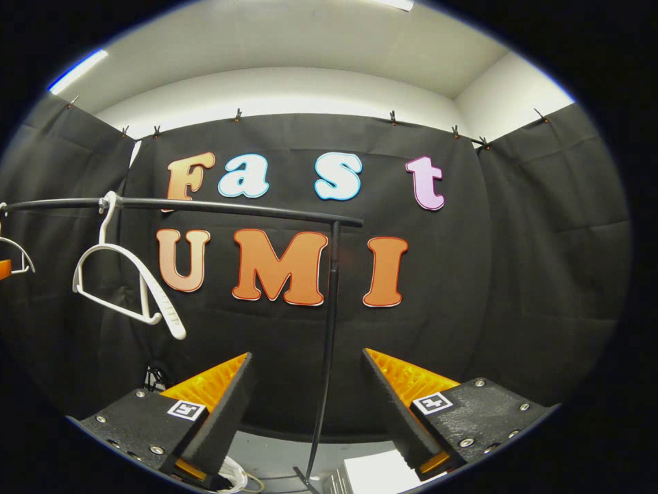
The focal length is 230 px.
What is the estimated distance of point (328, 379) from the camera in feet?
1.255

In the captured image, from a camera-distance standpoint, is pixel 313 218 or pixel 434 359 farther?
pixel 434 359

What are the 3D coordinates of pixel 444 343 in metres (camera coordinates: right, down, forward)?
(0.563, 0.502, 0.837)

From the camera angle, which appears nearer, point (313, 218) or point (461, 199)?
point (313, 218)

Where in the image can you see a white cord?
(234,473)

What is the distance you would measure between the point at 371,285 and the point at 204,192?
0.873 meters

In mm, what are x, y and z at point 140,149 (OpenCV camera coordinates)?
(-1215, -761, 895)

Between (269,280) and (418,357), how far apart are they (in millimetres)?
779

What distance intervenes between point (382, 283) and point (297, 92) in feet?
4.855

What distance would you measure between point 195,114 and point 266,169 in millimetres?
787

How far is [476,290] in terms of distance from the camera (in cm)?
86.1

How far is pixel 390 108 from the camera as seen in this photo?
1.234 m

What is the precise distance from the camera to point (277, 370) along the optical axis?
80.1 cm

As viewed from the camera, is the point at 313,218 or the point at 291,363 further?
the point at 291,363

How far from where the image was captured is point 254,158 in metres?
0.895

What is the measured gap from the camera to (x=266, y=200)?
86.4 cm

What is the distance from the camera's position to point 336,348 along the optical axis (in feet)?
2.691

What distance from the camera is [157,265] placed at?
807 mm
